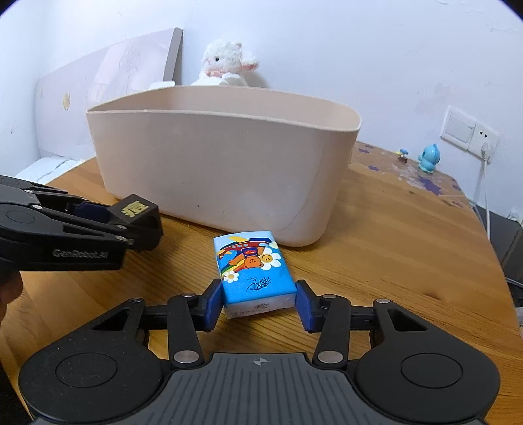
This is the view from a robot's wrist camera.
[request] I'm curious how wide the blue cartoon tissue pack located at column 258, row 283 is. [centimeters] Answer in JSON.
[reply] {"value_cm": 4.0}
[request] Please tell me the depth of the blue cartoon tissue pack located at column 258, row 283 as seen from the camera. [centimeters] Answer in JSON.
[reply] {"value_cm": 13.7}
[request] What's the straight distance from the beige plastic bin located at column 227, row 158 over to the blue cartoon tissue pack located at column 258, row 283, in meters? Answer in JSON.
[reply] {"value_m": 0.095}
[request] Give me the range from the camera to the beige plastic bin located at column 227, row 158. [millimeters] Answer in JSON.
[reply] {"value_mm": 175}
